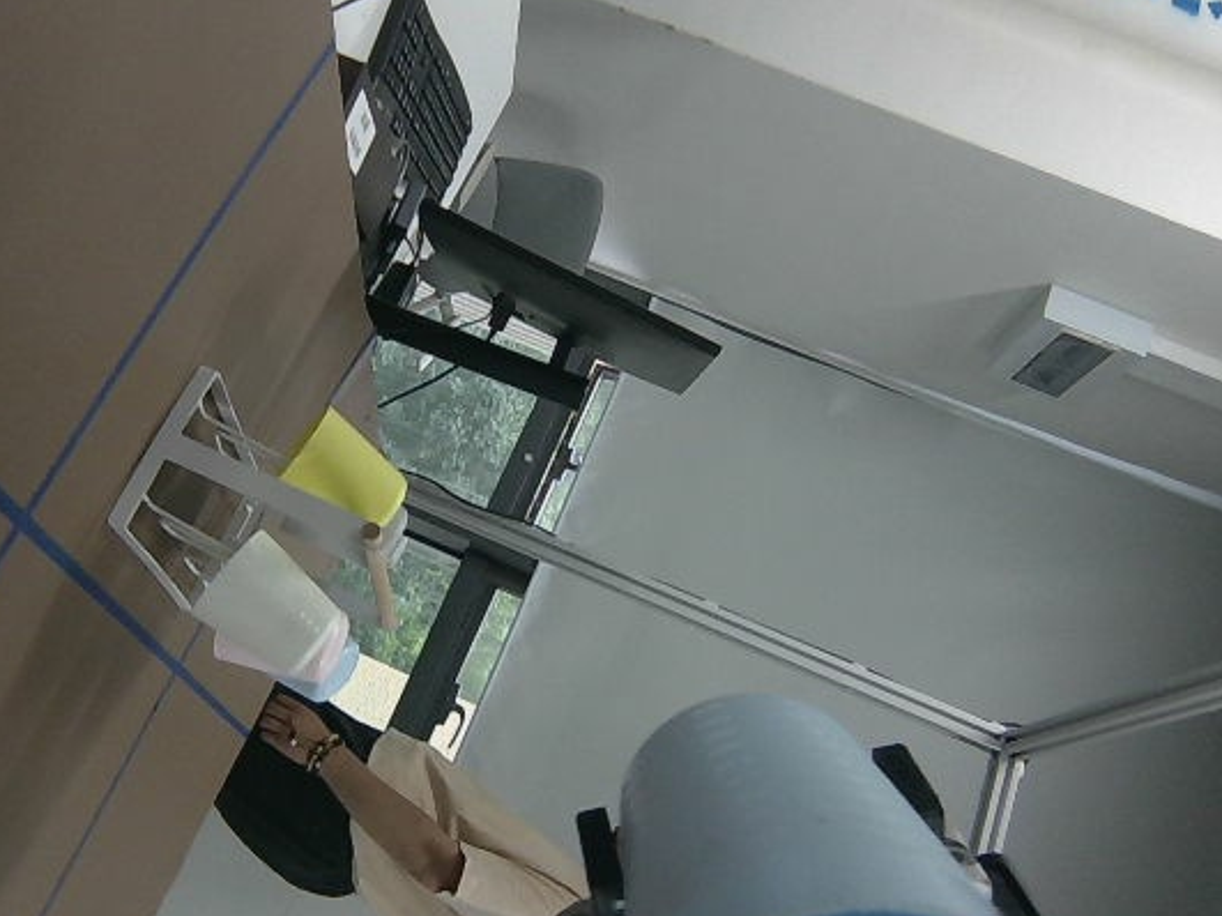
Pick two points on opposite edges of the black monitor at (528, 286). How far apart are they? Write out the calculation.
True size ≈ 31.3 cm
Edge pixels: (427, 235), (700, 372)
Apparent size = √((700 − 427)² + (372 − 235)²) = 305 px
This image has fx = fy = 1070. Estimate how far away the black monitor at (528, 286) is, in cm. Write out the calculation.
Distance = focal length × true size / apparent size = 1070 × 31.3 / 305 = 109.8 cm
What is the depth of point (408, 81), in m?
1.206
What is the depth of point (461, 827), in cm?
160.2
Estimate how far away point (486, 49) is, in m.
1.514
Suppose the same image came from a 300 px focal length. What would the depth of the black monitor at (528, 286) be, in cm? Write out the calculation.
Distance = focal length × true size / apparent size = 300 × 31.3 / 305 = 30.8 cm
